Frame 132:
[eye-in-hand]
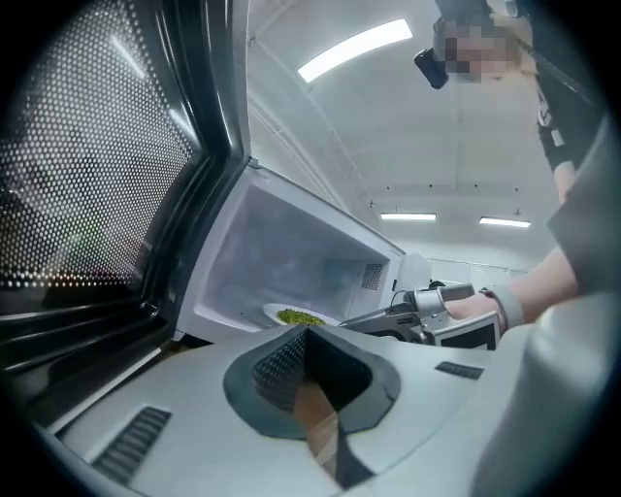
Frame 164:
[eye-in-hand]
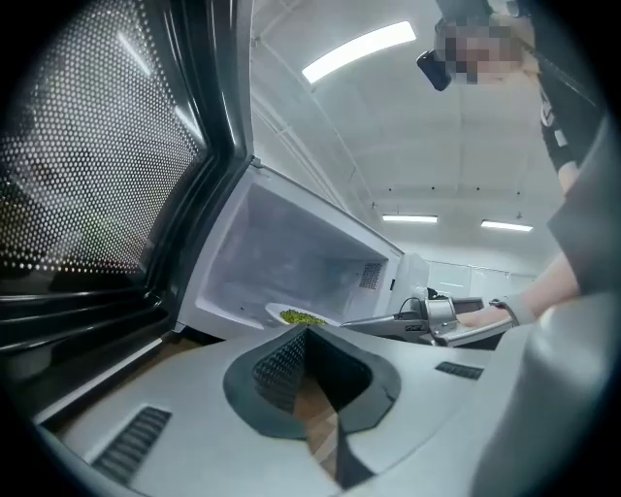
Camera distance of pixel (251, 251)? 0.41 m
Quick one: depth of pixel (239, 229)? 0.36 m
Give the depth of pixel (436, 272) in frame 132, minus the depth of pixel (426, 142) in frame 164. 1.04 m
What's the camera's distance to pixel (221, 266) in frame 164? 0.34 m
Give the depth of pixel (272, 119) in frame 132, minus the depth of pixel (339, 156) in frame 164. -1.04 m
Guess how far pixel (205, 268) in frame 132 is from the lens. 0.15 m
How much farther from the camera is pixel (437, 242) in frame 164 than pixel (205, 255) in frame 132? 3.05 m
